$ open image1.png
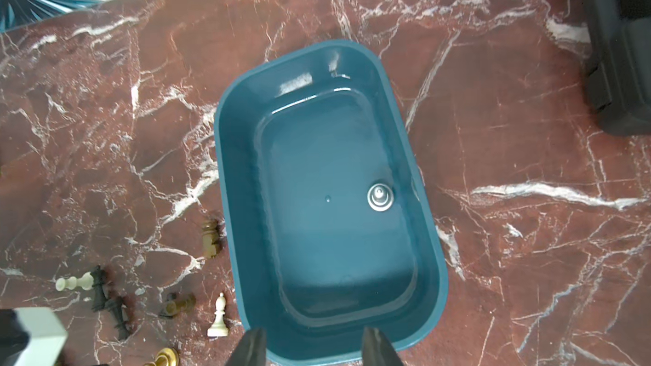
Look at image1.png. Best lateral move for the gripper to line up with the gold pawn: left.
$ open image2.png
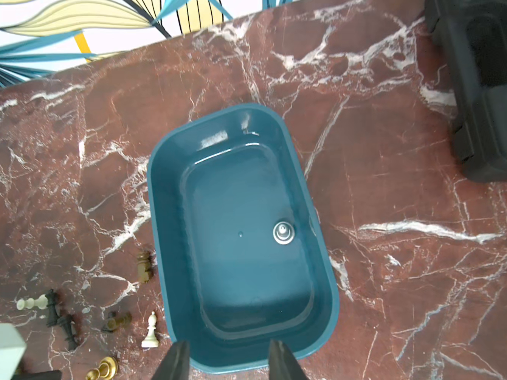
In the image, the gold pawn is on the left.
